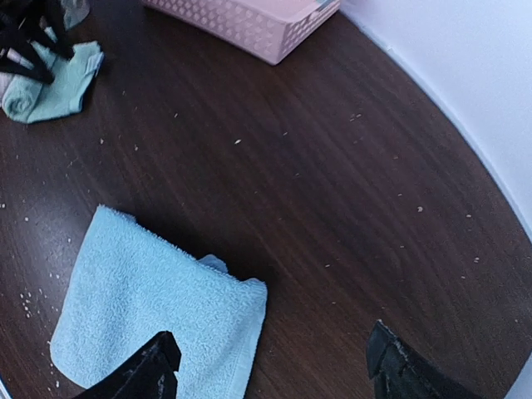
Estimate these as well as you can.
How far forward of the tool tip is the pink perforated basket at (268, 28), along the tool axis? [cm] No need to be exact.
27 centimeters
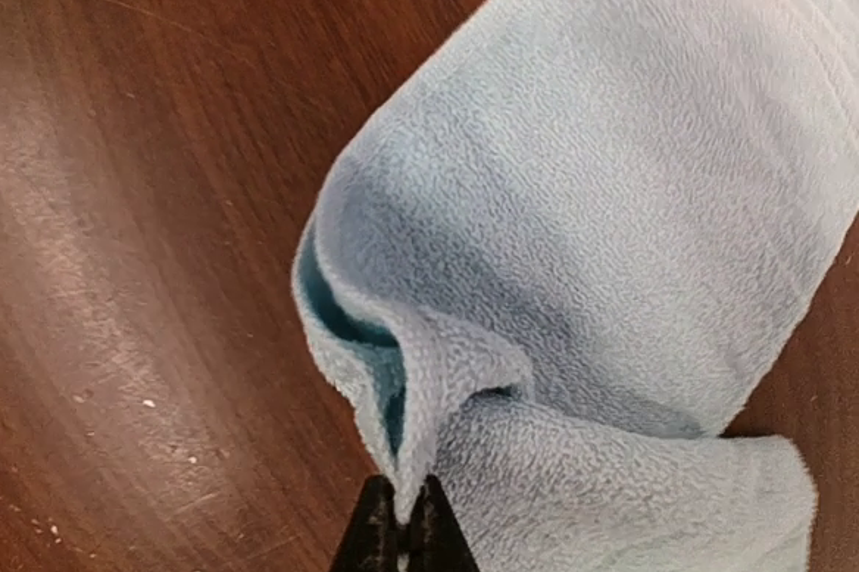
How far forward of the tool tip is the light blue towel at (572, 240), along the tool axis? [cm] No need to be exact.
6 centimeters
